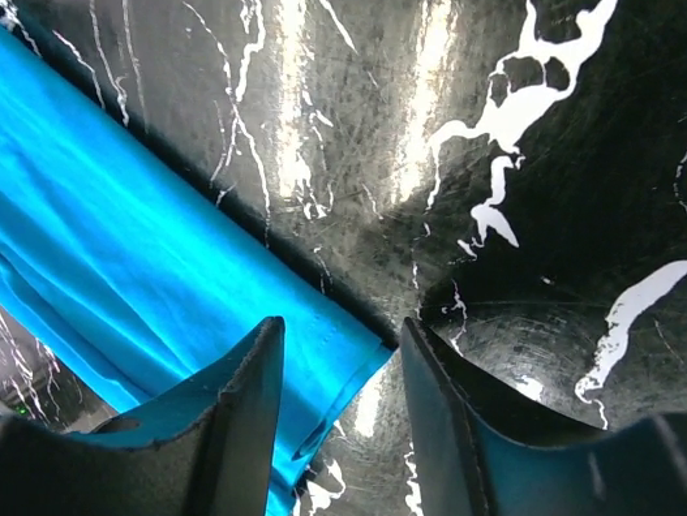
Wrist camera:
**How far into the scene is the point at (566, 85), counting from the camera, in cm? Roughly is fine. Return JSON.**
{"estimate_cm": 10}

**Let me know the depth of the point at (95, 332). (Unit: cm) Roughly is fine. Return JSON.**
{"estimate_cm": 26}

**If I drew a straight line from the point at (486, 292) to the point at (91, 3), how long would it be, in cm? Roughly is fine. Return JSON.**
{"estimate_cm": 15}

**If I'm looking through this camera, how far away is the point at (486, 292), in cm? Roughly is fine. Return JSON.**
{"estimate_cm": 13}

**distance from camera to the point at (503, 60), in cm? Roughly is fine. Return JSON.**
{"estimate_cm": 10}

